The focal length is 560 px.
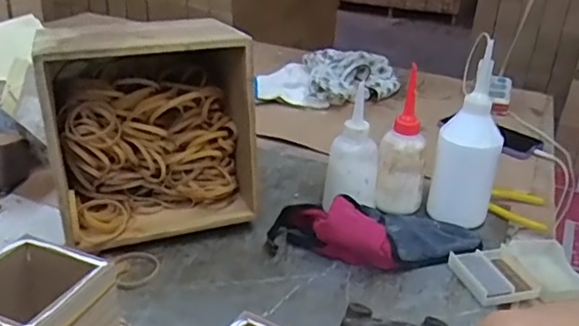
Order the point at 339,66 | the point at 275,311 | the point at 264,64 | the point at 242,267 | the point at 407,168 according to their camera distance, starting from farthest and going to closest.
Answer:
1. the point at 264,64
2. the point at 339,66
3. the point at 407,168
4. the point at 242,267
5. the point at 275,311

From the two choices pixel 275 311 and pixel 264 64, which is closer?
pixel 275 311

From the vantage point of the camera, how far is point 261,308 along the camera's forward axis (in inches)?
20.60

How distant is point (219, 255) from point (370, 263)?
6.17 inches

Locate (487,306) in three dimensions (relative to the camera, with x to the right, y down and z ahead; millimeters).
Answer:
(189, 137, 530)

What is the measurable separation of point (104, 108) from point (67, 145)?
5.3 cm

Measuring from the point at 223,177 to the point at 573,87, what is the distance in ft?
5.329

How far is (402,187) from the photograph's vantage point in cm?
65.5

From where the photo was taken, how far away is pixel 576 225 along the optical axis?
168.2 centimetres

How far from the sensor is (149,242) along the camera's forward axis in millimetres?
584

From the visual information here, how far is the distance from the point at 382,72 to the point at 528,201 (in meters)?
0.420

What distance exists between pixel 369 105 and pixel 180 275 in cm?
57.5

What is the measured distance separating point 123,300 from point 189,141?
18.7 cm

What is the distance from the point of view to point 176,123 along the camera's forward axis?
0.611m

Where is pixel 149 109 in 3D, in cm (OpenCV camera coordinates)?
(-14.7, -5.7, 59.4)

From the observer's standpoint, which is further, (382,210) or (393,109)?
(393,109)

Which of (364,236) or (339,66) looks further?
(339,66)

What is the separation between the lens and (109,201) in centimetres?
60.3

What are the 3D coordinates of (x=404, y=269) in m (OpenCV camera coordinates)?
(0.119, 0.110, 0.576)

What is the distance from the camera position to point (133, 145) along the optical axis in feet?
1.940

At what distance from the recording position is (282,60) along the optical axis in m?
1.268

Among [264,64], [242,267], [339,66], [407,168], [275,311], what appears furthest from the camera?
[264,64]

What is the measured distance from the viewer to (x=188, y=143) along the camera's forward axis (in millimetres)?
622
